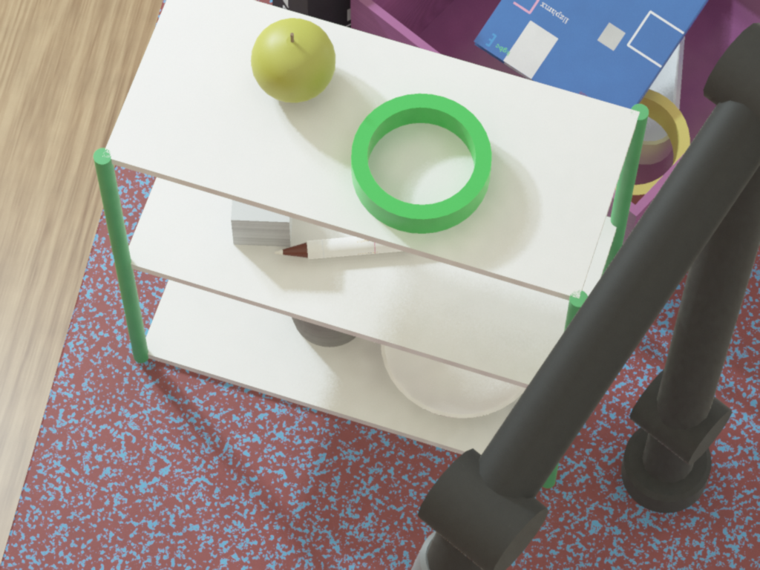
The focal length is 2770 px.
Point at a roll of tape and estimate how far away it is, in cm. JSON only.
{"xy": [429, 114], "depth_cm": 196.2}
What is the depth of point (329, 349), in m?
2.293
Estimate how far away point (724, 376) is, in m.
2.294
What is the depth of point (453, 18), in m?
2.428
